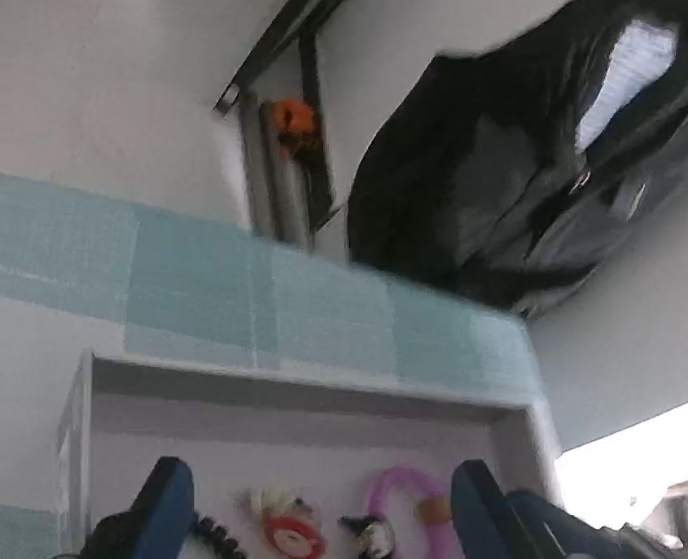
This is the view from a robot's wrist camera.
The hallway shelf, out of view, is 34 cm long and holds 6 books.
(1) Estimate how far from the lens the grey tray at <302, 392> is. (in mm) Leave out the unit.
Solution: 147
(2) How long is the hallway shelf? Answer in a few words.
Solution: 34 cm long
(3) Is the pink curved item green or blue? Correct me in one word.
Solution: Pink
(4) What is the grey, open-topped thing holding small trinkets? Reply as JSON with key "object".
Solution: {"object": "tray"}
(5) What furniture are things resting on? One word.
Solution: Table
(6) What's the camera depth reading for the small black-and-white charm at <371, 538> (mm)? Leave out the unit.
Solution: 173
